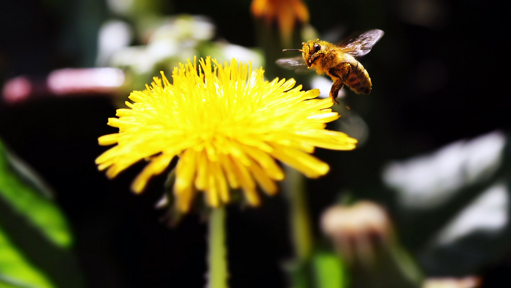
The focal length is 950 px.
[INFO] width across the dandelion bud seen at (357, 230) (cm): 1.1
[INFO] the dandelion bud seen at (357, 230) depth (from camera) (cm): 17.0
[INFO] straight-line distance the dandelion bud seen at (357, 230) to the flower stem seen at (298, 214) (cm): 1.6
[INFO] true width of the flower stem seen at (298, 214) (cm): 0.4
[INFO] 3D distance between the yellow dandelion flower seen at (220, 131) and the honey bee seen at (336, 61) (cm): 2.9
